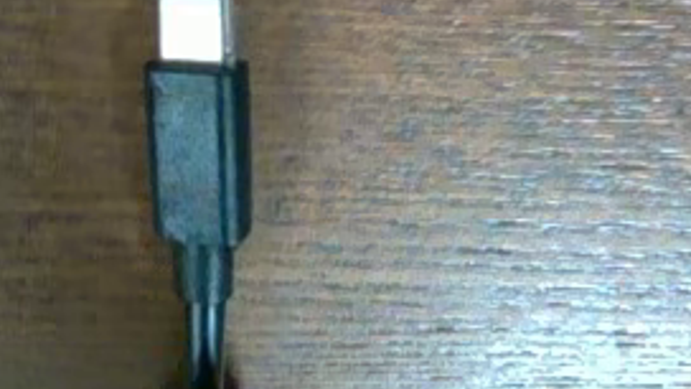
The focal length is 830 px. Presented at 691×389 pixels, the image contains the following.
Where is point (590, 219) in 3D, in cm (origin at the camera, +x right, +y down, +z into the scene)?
(2.7, 0.3, 9.8)

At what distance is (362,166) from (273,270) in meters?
0.01

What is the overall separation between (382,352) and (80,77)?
4.7 centimetres

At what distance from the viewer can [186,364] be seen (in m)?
0.09

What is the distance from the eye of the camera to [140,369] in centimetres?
9.5

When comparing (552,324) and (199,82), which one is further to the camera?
(552,324)

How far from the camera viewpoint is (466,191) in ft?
0.31

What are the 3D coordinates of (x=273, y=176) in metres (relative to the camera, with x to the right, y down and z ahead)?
(-0.008, -0.002, 0.090)

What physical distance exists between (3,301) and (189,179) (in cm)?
2.8

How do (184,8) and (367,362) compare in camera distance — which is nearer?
(184,8)

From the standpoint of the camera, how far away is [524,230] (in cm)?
9.7

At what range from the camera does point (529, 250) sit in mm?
98

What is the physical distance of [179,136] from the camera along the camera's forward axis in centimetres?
8.0

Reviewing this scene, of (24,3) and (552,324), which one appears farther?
(552,324)

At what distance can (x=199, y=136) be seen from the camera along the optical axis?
80 mm

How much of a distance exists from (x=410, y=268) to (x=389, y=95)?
2.0 centimetres

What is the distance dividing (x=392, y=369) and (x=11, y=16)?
5.9 cm

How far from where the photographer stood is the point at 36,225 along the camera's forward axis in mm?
88

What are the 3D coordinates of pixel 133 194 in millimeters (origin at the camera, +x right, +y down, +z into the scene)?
(-23, 0, 88)

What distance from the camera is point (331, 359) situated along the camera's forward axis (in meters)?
0.10
